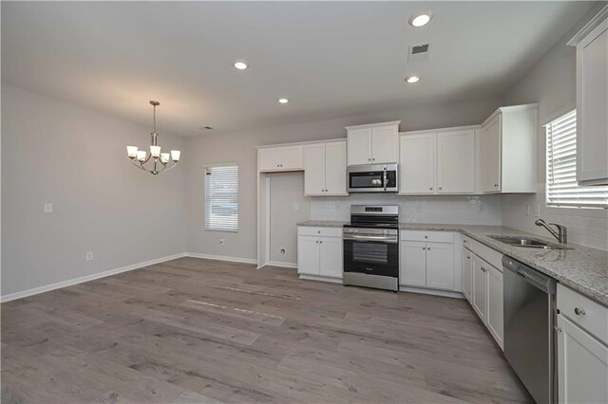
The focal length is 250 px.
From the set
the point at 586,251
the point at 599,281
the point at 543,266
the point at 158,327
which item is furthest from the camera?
the point at 158,327

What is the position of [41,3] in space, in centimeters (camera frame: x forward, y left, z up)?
(188, 199, 151)

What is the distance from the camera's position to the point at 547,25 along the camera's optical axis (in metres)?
2.10

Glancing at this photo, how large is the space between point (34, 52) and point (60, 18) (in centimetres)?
86

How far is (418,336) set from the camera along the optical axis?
2445mm

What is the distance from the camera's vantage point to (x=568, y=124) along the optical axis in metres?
2.24

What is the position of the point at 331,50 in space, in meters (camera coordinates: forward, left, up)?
(2.47, -0.27, 1.51)

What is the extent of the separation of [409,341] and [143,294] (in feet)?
11.4

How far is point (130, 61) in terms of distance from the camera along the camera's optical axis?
8.68 ft

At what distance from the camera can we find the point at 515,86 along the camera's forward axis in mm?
3246

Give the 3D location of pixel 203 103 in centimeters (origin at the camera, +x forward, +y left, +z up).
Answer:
(382, 154, 151)

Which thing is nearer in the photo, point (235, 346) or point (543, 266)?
point (543, 266)

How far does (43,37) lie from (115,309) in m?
2.93

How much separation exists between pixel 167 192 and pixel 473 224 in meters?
5.89

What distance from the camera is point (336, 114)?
170 inches

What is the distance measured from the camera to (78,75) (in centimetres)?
296

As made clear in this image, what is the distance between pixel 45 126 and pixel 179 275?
2.97 metres

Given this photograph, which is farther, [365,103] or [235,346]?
[365,103]

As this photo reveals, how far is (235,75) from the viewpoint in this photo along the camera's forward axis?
2.96m

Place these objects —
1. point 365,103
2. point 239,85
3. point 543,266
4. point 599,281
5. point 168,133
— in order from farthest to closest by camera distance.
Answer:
point 168,133 > point 365,103 > point 239,85 > point 543,266 > point 599,281

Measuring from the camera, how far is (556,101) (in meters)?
2.36

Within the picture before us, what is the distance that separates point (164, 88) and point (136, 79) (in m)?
0.33
